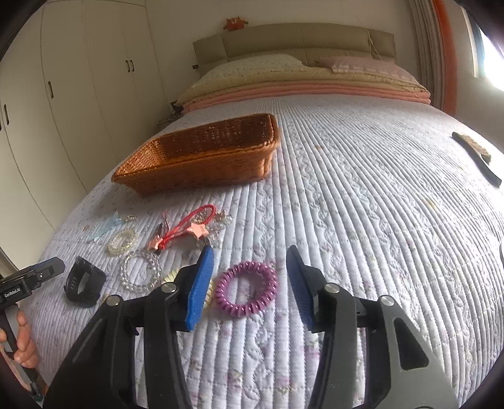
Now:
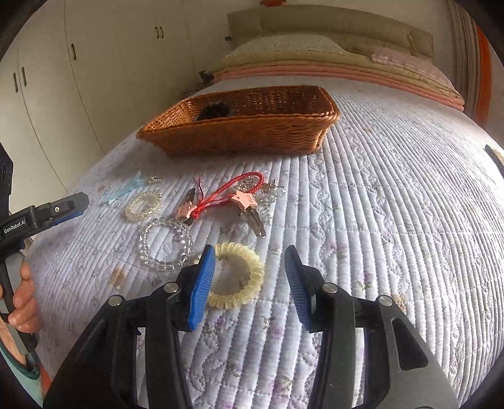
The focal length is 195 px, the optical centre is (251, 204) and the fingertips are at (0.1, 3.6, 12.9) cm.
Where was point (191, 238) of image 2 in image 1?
[159, 265]
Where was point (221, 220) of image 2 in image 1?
[182, 249]
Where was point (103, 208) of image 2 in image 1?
[90, 245]
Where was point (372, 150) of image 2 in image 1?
[320, 166]
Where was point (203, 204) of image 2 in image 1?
[168, 236]
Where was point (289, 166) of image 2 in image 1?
[240, 195]
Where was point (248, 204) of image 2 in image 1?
[200, 234]
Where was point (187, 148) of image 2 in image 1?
[155, 188]
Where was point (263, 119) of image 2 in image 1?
[210, 157]
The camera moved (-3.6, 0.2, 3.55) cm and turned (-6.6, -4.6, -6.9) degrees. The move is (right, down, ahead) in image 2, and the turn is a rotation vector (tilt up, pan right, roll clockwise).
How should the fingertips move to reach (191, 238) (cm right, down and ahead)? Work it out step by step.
In image 1: (159, 265)
Lens distortion: too large to triangulate
Depth ≈ 16.8 cm
Right of the camera ≈ -5.4 cm
Down from the camera ≈ 3.1 cm
Offset = (right, down, depth) - fingertips = (-5.4, 3.1, 16.8) - (0.1, 3.6, 12.9) = (-5.5, -0.5, 3.9) cm
Between the fingers? no
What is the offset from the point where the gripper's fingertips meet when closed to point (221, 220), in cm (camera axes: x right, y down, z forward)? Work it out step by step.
In image 1: (182, 249)
Lens distortion: too large to triangulate
Depth ≈ 17.9 cm
Right of the camera = (x - centre x) · depth / focal length = (221 - 251) · 17.9 / 195 = -2.8 cm
Down from the camera = (y - centre y) · depth / focal length = (220 - 204) · 17.9 / 195 = 1.5 cm
Offset = (right, down, depth) - fingertips = (-2.8, 1.5, 17.9) - (0.1, 3.6, 12.9) = (-2.9, -2.1, 5.0) cm
Between the fingers? no
